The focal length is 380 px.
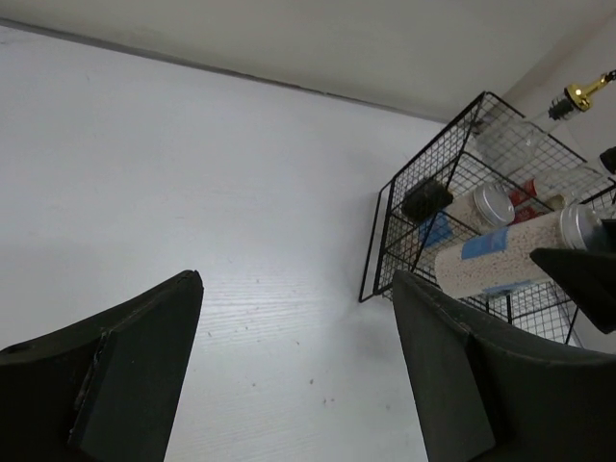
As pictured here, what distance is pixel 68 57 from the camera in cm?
49.2

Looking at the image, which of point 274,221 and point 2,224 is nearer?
point 2,224

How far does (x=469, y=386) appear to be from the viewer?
77mm

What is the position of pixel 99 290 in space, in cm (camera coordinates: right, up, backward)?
(-21.5, -5.5, -38.0)

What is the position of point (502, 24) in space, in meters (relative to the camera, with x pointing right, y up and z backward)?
(0.361, 0.398, -0.700)

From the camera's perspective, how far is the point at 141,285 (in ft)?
1.31

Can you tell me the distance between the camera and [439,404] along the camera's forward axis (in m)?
0.10

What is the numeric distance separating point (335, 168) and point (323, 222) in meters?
0.12

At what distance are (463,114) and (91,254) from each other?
1.558ft

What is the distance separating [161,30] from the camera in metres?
0.55

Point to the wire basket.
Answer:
(423, 192)

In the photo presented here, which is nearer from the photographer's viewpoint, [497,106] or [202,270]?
[202,270]

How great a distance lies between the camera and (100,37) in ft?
1.76

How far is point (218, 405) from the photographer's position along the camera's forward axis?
1.251 feet

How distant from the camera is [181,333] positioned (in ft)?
0.41

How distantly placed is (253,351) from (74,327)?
13.82 inches

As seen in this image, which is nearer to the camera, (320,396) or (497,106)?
(320,396)
